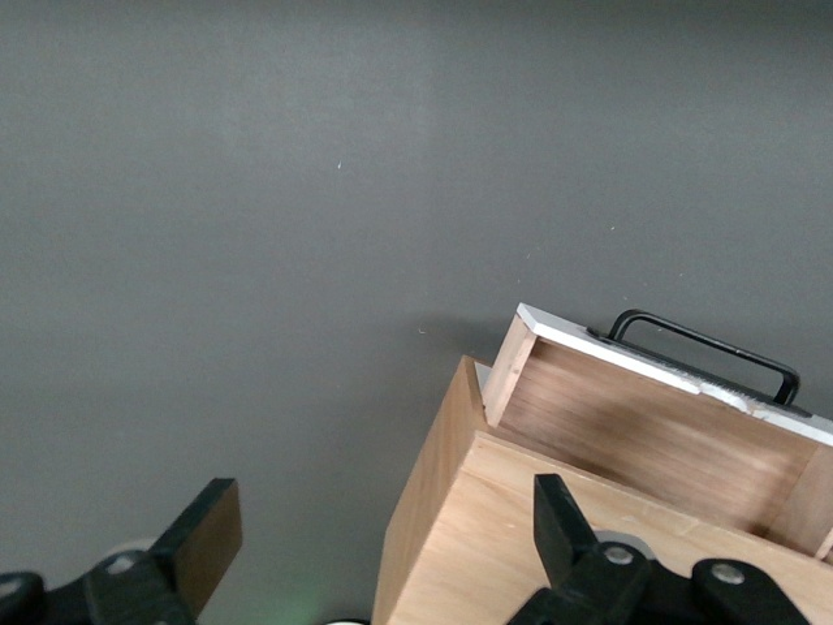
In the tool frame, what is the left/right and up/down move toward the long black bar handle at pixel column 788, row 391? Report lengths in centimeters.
right: 32.6 centimeters / down: 2.4 centimeters
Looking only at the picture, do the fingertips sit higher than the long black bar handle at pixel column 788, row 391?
no
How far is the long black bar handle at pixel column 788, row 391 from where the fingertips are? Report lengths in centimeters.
42.0 centimeters
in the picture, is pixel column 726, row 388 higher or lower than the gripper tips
higher
